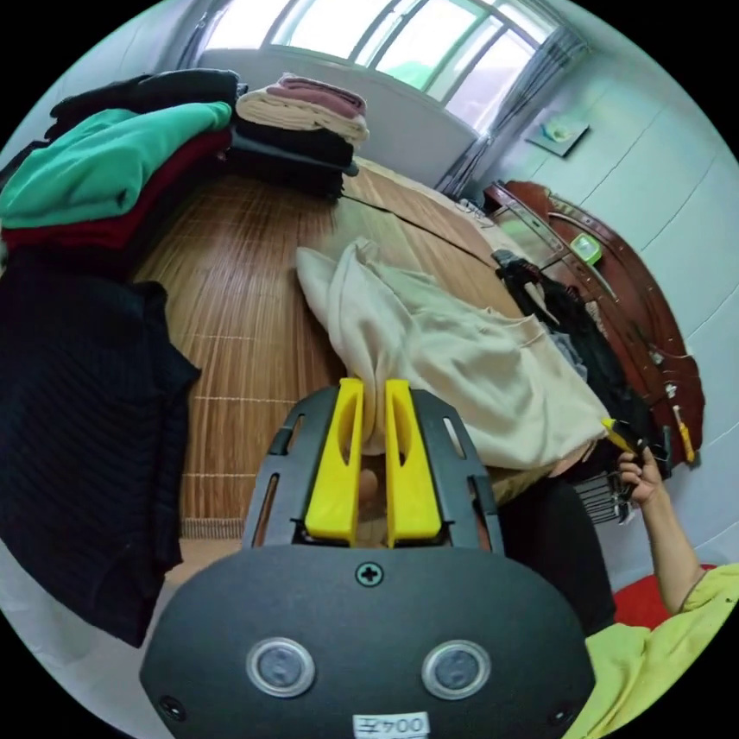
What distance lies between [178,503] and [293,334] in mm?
512

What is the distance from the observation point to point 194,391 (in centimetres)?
46.5

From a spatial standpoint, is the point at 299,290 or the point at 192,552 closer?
the point at 192,552

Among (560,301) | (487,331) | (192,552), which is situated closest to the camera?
(192,552)

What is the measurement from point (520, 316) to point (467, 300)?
2.480 ft

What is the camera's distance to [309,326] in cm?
71.1

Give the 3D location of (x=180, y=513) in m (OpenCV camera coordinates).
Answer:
(-0.364, 0.267, 0.325)

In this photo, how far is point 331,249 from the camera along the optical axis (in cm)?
100.4

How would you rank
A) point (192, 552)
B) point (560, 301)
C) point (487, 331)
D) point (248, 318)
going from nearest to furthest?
point (192, 552), point (248, 318), point (487, 331), point (560, 301)

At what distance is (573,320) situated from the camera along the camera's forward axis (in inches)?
76.16

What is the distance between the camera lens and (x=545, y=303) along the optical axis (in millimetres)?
1920

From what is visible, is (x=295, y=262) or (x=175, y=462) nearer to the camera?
(x=175, y=462)

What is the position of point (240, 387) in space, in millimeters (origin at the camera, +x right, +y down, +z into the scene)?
(-304, 38, 522)

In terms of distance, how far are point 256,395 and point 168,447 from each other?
23.0cm

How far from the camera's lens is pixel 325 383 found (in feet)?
2.065

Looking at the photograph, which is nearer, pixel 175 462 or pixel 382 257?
pixel 175 462

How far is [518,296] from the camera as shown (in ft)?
6.258

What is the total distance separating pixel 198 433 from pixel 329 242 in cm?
95.6

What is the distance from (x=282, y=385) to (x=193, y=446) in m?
0.253

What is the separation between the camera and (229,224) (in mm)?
825

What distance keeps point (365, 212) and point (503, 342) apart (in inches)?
48.30

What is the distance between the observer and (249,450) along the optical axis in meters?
0.459

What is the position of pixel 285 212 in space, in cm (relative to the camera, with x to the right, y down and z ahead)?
(-42.0, -79.0, 103.7)
